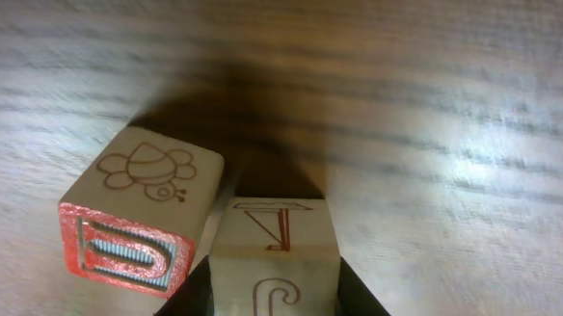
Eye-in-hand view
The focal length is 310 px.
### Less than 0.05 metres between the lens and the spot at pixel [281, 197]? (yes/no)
no

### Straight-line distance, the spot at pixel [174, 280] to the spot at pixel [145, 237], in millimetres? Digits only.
14

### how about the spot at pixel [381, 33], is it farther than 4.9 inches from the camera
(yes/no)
no

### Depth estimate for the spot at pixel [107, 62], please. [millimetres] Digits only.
75

